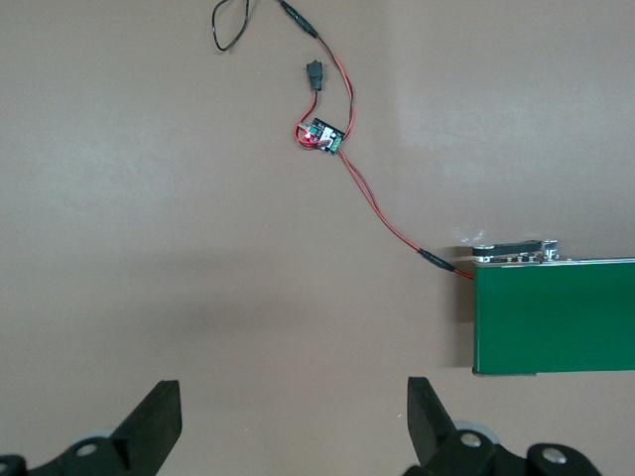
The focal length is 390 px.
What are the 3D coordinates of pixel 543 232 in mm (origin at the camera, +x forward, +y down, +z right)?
(560, -15, 326)

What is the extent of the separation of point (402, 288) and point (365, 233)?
3.95 inches

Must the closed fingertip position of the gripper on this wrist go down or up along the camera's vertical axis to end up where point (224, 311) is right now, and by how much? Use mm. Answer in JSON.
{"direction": "down", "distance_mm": 46}

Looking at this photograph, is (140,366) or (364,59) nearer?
(364,59)

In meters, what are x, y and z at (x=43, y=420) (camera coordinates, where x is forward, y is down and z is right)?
(0.640, 0.300, -0.465)

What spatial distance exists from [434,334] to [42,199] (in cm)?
63.9

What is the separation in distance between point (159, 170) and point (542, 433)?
2.368 feet

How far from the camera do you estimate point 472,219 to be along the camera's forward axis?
0.563 metres

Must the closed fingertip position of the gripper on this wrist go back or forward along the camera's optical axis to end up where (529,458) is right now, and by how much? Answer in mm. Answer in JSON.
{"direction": "back", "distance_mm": 64}

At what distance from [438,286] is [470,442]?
495 millimetres

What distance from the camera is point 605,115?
0.534 m

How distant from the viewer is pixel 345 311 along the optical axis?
1.939ft

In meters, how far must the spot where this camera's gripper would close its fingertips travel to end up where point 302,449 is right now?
0.538

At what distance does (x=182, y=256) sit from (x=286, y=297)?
0.173m

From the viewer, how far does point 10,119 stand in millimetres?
574

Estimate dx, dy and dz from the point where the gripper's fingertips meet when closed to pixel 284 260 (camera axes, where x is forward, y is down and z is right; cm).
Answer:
(42.0, -3.5, -4.5)

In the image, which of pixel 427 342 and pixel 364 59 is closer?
pixel 364 59

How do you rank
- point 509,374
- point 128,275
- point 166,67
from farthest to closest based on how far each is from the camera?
point 128,275 > point 166,67 > point 509,374

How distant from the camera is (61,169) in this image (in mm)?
581

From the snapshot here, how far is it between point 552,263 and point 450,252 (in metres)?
0.131

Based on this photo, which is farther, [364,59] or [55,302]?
[55,302]

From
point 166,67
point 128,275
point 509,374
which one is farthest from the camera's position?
point 128,275

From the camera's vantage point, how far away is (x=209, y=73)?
0.553 metres

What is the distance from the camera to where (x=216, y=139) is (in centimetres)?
56.5

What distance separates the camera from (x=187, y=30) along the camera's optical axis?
54.6 centimetres

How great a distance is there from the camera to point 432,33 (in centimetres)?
53.1

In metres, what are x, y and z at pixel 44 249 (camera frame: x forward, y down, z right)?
(0.600, 0.011, -0.435)
